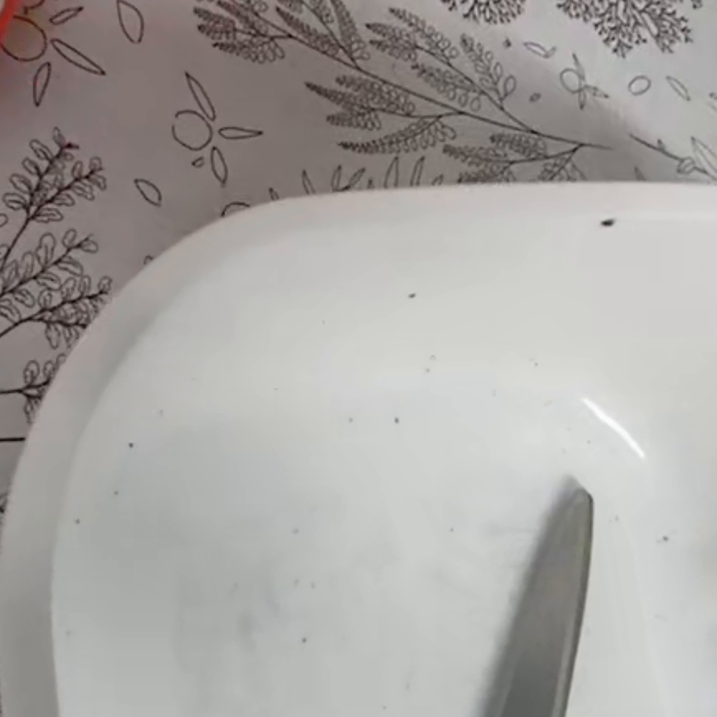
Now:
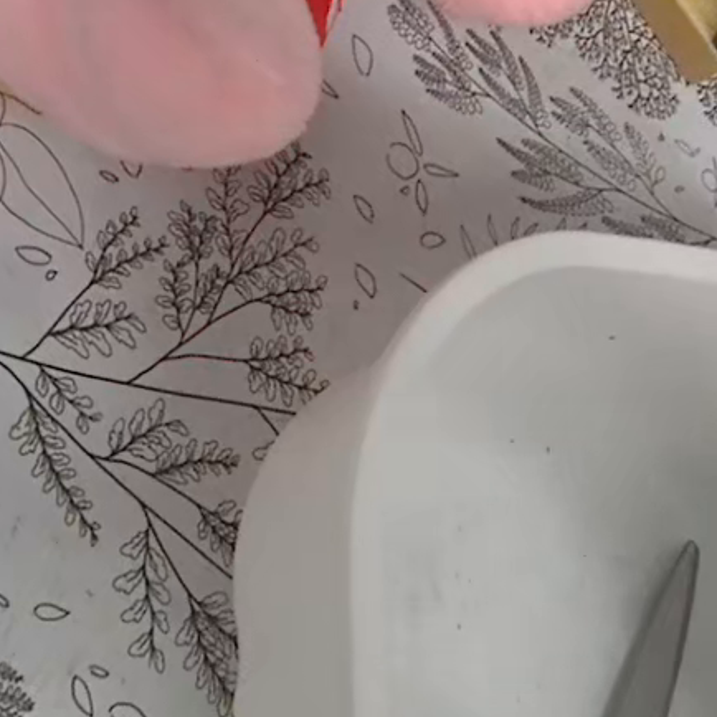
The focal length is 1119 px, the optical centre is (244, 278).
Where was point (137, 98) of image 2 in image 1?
out of view
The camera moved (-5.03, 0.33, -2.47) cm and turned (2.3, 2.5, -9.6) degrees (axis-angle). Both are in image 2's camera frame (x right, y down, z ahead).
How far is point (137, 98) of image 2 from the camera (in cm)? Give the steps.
In image 1: out of view, so can't triangulate
Depth by eye ≈ 15.0 cm
